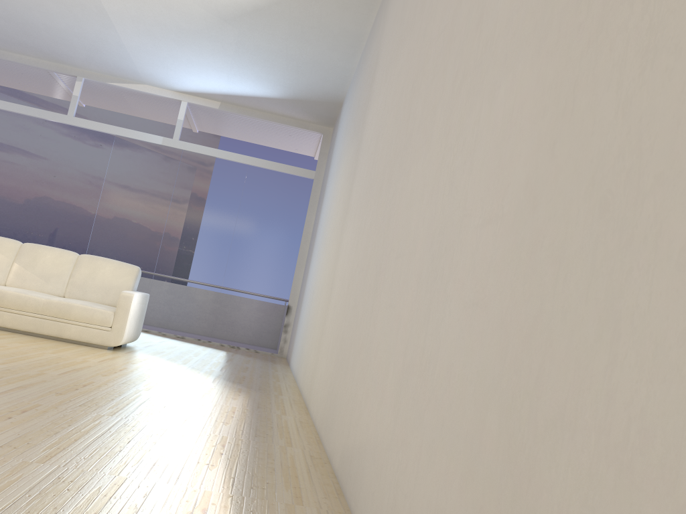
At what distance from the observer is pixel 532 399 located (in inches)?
37.8

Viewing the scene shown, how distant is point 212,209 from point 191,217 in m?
0.33

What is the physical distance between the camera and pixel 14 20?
746 centimetres

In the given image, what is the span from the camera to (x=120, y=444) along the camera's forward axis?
2.42 meters

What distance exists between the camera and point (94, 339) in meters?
5.50

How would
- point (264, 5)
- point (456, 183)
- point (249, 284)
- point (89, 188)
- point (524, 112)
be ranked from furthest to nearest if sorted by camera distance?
point (89, 188), point (249, 284), point (264, 5), point (456, 183), point (524, 112)

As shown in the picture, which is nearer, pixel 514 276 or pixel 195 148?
pixel 514 276

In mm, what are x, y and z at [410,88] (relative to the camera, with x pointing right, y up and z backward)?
(316, 791, -2791)

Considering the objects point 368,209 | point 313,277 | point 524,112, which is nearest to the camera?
point 524,112

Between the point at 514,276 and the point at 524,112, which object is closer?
the point at 514,276

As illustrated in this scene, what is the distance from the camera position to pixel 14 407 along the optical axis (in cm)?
268

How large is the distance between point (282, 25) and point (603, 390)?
240 inches

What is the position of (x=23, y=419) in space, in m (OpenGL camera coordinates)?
(-1.35, -0.69, -2.51)

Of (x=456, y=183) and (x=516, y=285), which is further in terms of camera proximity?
(x=456, y=183)

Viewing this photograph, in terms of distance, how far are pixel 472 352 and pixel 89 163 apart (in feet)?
46.7

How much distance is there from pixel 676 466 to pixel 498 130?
3.09 feet

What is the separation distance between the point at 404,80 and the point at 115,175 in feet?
22.3

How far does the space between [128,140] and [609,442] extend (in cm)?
902

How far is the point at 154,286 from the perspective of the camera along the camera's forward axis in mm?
8680

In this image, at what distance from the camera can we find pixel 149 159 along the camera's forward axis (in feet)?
28.9

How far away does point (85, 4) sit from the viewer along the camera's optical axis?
6620 millimetres

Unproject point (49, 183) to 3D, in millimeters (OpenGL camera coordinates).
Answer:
(-6549, 1650, -13244)

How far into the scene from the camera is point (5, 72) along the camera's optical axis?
9359mm
